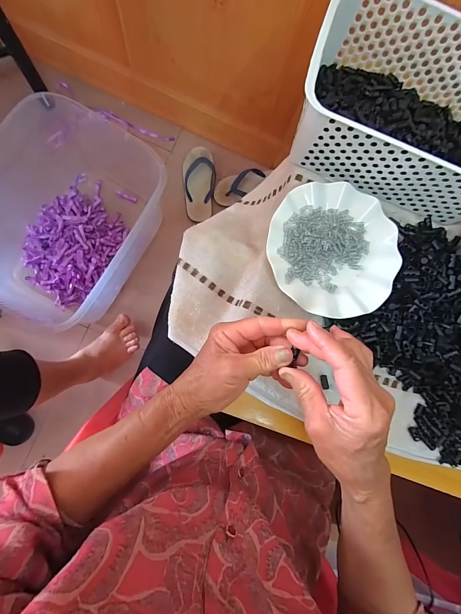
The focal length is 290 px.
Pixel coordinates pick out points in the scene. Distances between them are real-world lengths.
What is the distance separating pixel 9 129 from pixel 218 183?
1.861 feet

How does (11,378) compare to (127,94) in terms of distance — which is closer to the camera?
(11,378)

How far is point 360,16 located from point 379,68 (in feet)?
0.237

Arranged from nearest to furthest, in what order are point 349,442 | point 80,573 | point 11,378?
point 80,573, point 349,442, point 11,378

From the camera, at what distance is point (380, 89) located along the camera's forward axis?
1.357ft

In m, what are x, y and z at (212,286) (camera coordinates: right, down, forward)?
(-0.026, -0.030, 0.434)

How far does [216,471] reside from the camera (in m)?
0.361

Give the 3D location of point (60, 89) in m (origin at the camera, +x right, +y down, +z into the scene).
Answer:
(-0.505, -0.648, 0.867)

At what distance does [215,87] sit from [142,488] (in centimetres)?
89.9

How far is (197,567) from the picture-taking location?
255 millimetres

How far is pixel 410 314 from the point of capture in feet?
1.297

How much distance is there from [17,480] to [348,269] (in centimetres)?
45.6

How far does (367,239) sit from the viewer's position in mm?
414

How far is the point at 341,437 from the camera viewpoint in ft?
0.778

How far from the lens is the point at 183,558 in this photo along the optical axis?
0.837 feet

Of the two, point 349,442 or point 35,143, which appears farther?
point 35,143

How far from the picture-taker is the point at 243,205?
54.3 centimetres

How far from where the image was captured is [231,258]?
44.3 cm

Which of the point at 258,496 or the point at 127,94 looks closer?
the point at 258,496

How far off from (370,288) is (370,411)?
8.83 inches

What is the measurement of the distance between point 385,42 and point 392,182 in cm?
19.4

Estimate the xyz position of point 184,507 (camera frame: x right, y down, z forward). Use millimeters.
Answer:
(-45, 195, 283)

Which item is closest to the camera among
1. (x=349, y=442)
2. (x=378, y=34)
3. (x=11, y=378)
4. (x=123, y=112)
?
(x=349, y=442)
